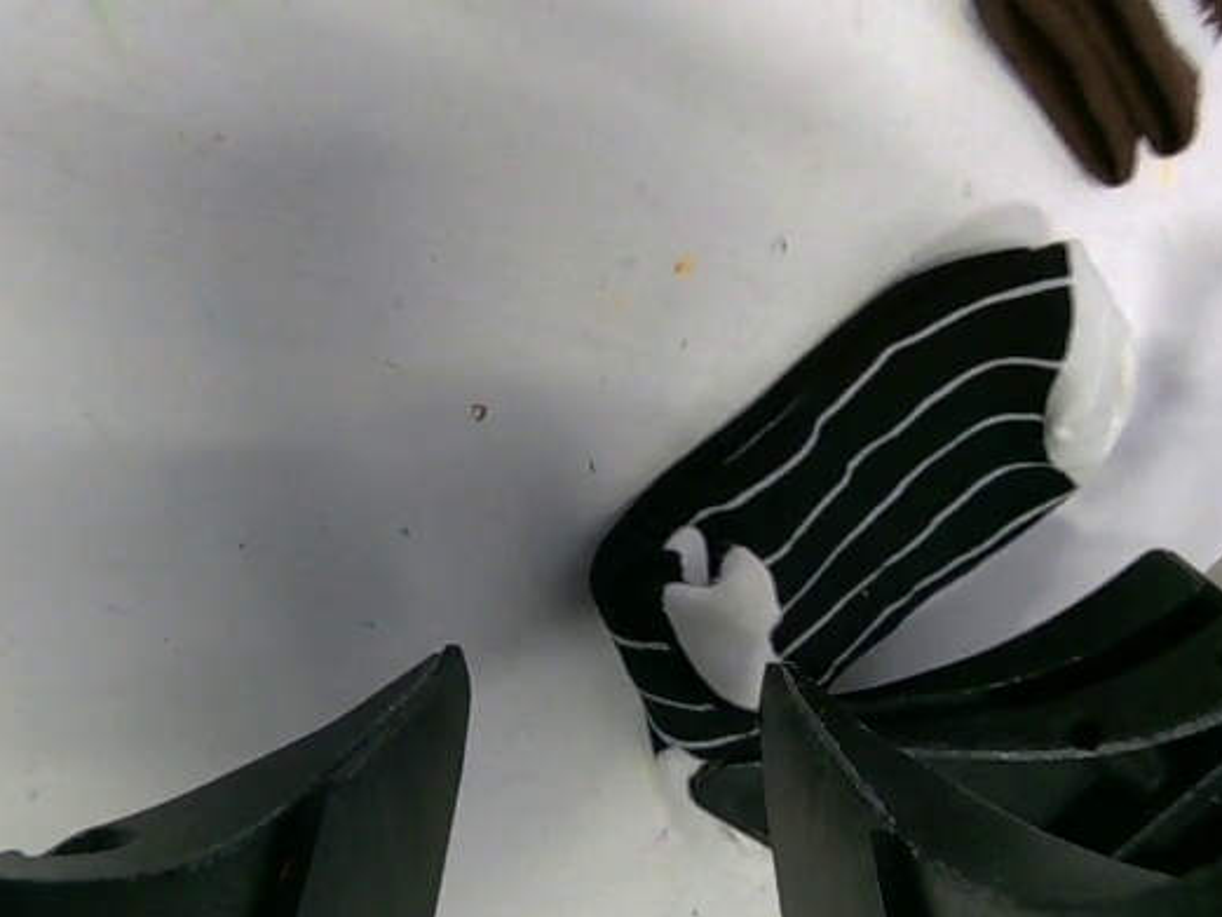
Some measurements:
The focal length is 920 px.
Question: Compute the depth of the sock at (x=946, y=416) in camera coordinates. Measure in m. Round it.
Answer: ~0.20 m

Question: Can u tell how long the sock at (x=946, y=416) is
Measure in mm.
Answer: ~128 mm

